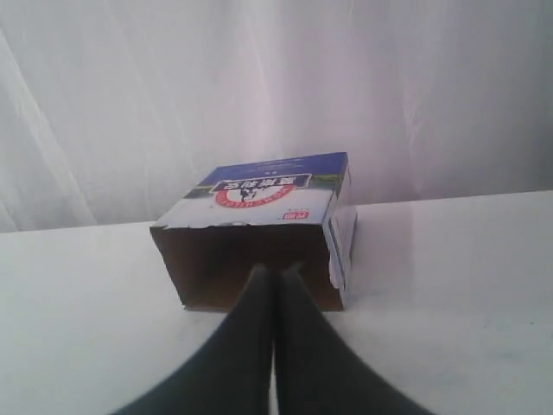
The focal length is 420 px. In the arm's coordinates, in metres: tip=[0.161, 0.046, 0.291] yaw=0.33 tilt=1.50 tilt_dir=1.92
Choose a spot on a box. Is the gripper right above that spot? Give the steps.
Box: at (277, 213)
Going straight down, the gripper lands: below the picture
Offset right in the picture ≈ -0.037 m
Offset up in the picture ≈ 0.375 m
Picture right, in the arm's axes = (cos(yaw), sin(yaw)) = (cos(0.33), sin(0.33)) = (0.946, 0.324)
Picture up, in the arm's axes = (-sin(yaw), cos(yaw)) = (-0.324, 0.946)
Move = offset right * picture right + offset up * picture up = -0.037 * (0.946, 0.324) + 0.375 * (-0.324, 0.946) = (-0.157, 0.343) m
Goal = tip + move = (0.161, 0.046) + (-0.157, 0.343) = (0.004, 0.389) m
Distance to move = sqrt((-0.157)^2 + 0.343^2) = 0.377 m
Lined up (within 0.02 m)? 0.377 >= 0.02, so no
